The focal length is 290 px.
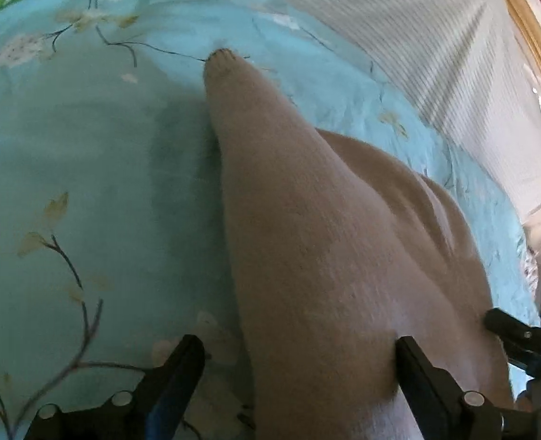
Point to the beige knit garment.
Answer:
(342, 283)

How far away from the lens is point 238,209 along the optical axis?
0.124 meters

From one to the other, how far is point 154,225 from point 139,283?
0.031 metres

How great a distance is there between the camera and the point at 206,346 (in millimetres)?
122

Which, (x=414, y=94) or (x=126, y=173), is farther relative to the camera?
(x=414, y=94)

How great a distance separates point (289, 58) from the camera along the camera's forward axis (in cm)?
31.3

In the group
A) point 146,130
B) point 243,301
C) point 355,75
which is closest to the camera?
point 243,301

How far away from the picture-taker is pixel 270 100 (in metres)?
0.153

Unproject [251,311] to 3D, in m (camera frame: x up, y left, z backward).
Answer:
(-0.033, 0.007, -0.105)

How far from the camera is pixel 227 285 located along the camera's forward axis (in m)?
0.143

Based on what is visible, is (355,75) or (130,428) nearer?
(130,428)

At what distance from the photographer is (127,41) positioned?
19.2cm

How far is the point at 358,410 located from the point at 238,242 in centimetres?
7.7

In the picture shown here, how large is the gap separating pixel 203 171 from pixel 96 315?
9.9 cm

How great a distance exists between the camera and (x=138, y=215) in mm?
135

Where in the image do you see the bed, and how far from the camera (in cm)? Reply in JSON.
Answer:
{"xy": [67, 179], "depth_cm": 12.0}

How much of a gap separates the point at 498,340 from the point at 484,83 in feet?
1.951

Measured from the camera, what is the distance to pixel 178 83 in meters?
0.192

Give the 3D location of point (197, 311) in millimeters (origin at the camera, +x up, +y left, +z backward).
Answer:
(-41, 34, -128)
